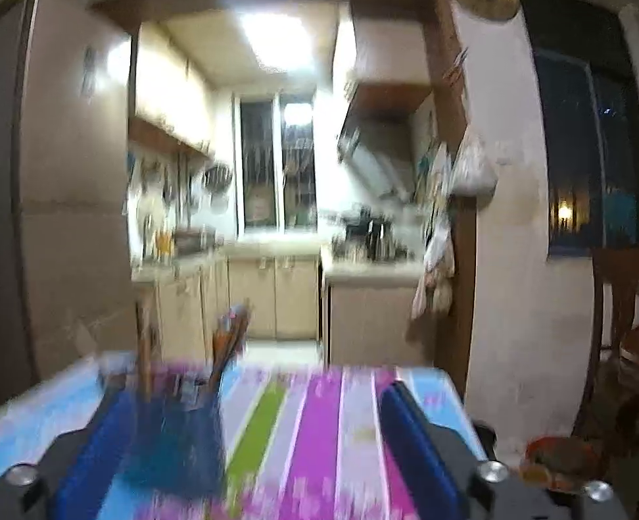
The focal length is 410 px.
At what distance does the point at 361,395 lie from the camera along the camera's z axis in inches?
26.88

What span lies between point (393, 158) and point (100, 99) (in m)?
1.69

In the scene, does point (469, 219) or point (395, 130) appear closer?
point (469, 219)

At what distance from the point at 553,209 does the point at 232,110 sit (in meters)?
3.00

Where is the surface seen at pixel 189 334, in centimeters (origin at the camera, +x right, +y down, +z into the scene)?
(-76.1, 43.4, 226.4)

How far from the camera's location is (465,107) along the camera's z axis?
1449 millimetres

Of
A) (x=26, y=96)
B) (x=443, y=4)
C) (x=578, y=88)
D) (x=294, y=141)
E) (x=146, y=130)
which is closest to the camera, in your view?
(x=26, y=96)

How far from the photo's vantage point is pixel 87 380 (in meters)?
0.69

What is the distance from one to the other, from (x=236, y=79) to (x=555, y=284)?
3069 millimetres

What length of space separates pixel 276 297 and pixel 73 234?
2.30 metres

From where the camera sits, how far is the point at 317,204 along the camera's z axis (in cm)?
376.8

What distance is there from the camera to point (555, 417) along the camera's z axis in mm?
1585

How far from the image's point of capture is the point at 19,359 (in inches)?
34.09

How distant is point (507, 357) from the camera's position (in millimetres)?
1542

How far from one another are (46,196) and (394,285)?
142.2cm

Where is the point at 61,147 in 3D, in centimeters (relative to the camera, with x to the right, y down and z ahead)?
(-73.9, -35.0, 97.6)

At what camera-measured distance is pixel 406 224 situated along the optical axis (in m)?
2.63

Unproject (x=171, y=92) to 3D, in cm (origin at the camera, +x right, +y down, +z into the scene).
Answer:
(-96.0, -115.9, 244.7)

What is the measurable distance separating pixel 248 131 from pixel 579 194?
295.0 centimetres

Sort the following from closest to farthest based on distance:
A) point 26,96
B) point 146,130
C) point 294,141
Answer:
point 26,96 < point 146,130 < point 294,141

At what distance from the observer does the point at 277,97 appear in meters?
3.63

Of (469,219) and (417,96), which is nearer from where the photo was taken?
(469,219)

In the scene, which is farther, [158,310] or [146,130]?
[146,130]
